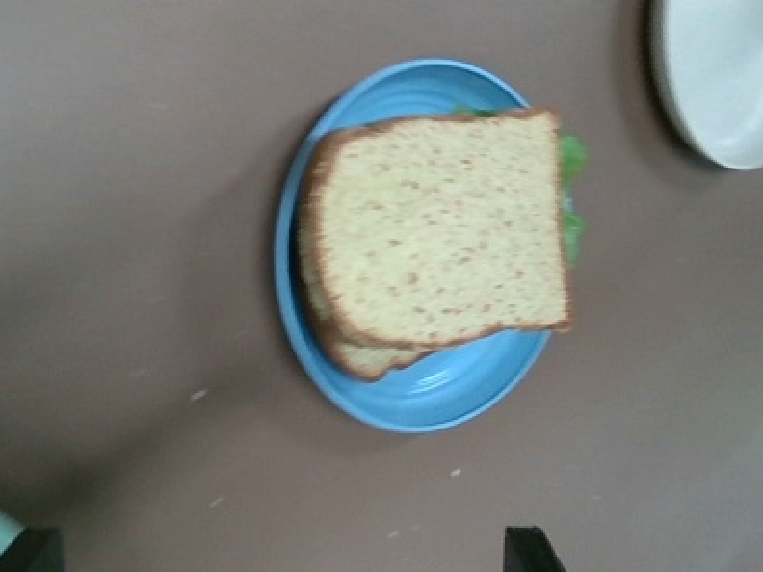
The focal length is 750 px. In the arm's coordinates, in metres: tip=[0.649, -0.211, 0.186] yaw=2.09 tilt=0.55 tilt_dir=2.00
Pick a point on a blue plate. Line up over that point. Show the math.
Blue plate: pixel (453, 386)
Going straight down, the gripper lands at: (78, 353)
Error right in the picture ≈ 0.207 m
Error up in the picture ≈ -0.048 m
Picture right, in the arm's axes = (cos(yaw), sin(yaw)) = (cos(2.09), sin(2.09)) = (-0.496, 0.868)
Picture up, in the arm's axes = (-sin(yaw), cos(yaw)) = (-0.868, -0.496)
Move = error right * picture right + error up * picture up = 0.207 * (-0.496, 0.868) + (-0.048) * (-0.868, -0.496) = (-0.061, 0.203) m
Goal = tip + move = (0.649, -0.211) + (-0.061, 0.203) = (0.588, -0.008) m
Length of the move = sqrt((-0.061)^2 + 0.203^2) = 0.212 m
Lined up to begin with (within 0.02 m)? 0.212 >= 0.02, so no
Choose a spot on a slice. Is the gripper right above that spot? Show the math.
Slice: pixel (432, 218)
Going straight down, the gripper lands at: (78, 353)
Error right in the picture ≈ 0.156 m
Error up in the picture ≈ 0.055 m
Picture right, in the arm's axes = (cos(yaw), sin(yaw)) = (cos(2.09), sin(2.09)) = (-0.496, 0.868)
Picture up, in the arm's axes = (-sin(yaw), cos(yaw)) = (-0.868, -0.496)
Move = error right * picture right + error up * picture up = 0.156 * (-0.496, 0.868) + 0.055 * (-0.868, -0.496) = (-0.125, 0.108) m
Goal = tip + move = (0.649, -0.211) + (-0.125, 0.108) = (0.524, -0.103) m
Length of the move = sqrt((-0.125)^2 + 0.108^2) = 0.165 m
Lined up (within 0.02 m)? 0.165 >= 0.02, so no
